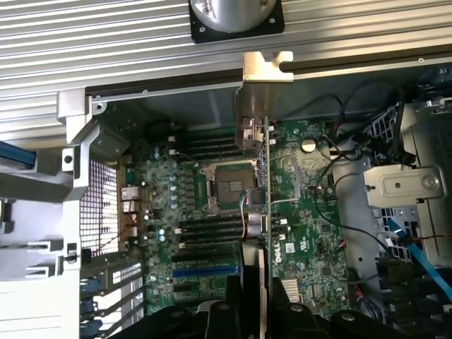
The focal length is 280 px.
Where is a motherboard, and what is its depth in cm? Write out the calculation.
Pixel: (193, 193)
Opposite edges: (136, 233), (337, 216)
Span in the image = sqrt((337 - 136)^2 + (233 - 216)^2) = 202 px
True span ≈ 29.2 cm
Distance from the camera = focal length * true span / span in the image = 280 * 29.2 / 202 = 40.5 cm
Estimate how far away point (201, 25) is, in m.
0.476
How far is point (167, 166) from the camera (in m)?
0.424
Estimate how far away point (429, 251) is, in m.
0.307
